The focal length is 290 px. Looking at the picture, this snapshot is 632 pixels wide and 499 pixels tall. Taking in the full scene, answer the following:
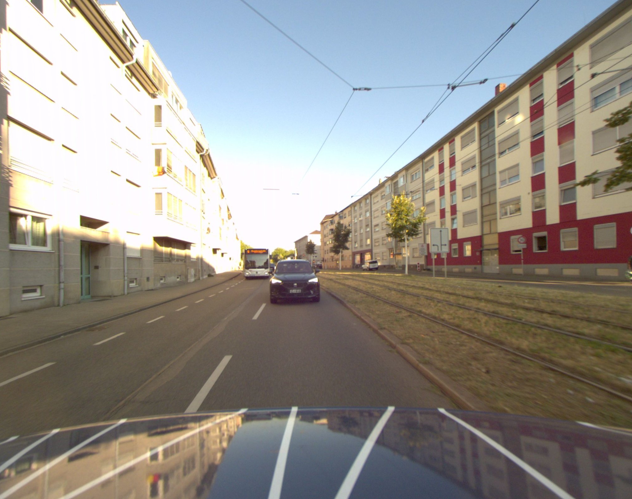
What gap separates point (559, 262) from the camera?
21855mm

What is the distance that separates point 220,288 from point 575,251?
24117 mm

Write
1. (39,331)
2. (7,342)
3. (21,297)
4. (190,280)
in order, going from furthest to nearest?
1. (190,280)
2. (21,297)
3. (39,331)
4. (7,342)

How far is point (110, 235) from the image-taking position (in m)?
12.6

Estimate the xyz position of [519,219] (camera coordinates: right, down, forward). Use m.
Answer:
(16.68, -2.40, 25.16)

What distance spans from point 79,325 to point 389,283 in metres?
13.9

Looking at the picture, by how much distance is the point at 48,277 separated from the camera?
9.24 meters

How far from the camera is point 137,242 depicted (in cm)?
1511

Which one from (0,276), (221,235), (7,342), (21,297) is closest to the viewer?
(7,342)

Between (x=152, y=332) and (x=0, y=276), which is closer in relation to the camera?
(x=152, y=332)

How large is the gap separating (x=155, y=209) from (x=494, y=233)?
1189 inches

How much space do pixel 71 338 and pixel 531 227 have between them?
1148 inches

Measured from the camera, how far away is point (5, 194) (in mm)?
7892

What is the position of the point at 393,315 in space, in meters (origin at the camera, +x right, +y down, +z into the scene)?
(1.94, 1.69, 7.33)

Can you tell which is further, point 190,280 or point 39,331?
point 190,280

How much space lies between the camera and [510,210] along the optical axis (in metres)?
26.2

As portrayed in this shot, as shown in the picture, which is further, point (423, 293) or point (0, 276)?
point (423, 293)

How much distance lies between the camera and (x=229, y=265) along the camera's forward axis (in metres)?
58.4

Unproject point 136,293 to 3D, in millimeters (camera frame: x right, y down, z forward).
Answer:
(-9786, 2360, 14650)

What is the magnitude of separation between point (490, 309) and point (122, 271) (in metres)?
15.3

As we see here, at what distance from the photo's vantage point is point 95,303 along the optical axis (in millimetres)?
11360

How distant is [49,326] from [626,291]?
2154 centimetres

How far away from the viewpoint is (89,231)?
40.5 feet
